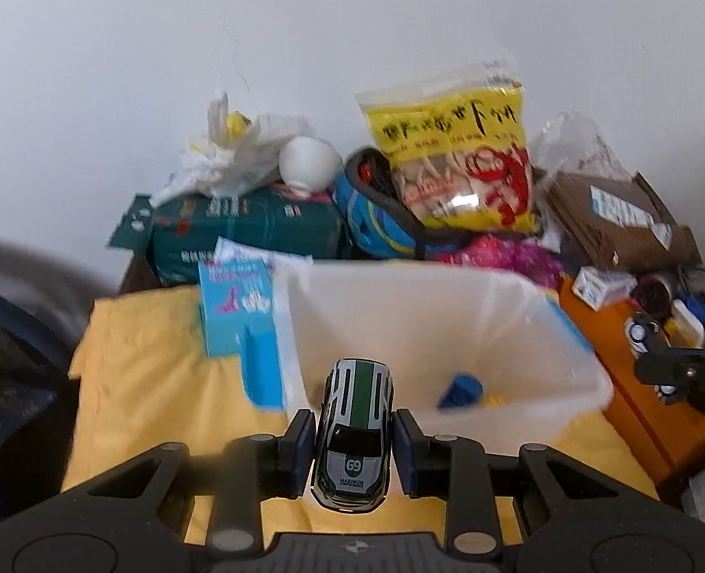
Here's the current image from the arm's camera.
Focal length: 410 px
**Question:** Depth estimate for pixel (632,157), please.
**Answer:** Approximately 0.784 metres.

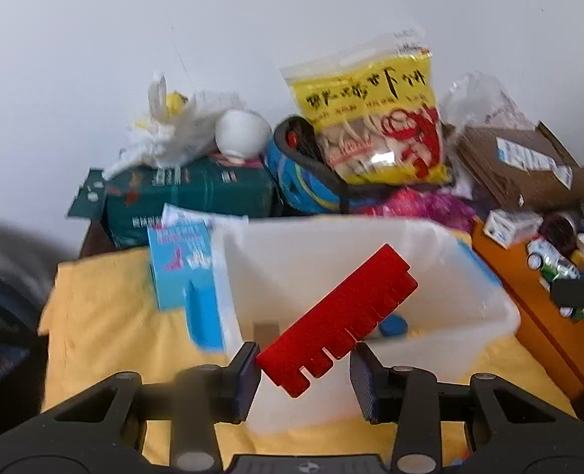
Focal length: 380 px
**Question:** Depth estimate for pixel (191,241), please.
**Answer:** Approximately 0.470 metres.

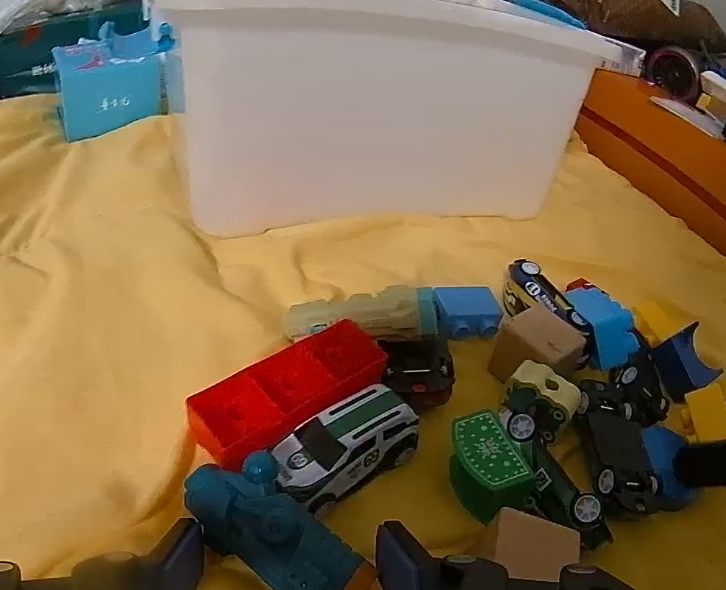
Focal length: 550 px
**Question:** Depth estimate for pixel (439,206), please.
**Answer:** Approximately 0.342 metres.

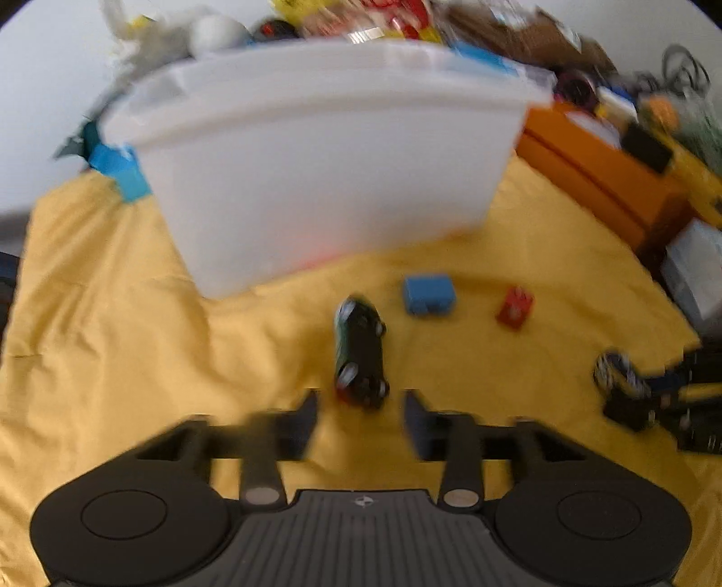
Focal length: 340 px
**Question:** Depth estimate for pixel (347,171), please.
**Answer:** Approximately 0.195 metres.

